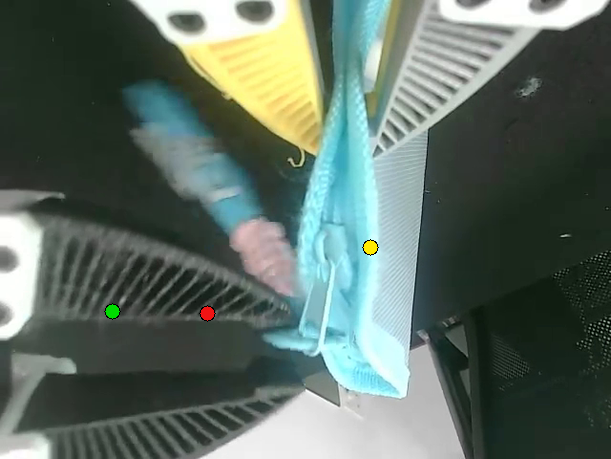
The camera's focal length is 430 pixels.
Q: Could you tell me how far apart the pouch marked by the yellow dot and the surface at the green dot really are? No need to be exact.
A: 8 cm
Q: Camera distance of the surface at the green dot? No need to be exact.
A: 13 cm
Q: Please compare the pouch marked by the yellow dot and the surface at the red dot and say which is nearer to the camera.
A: the pouch marked by the yellow dot
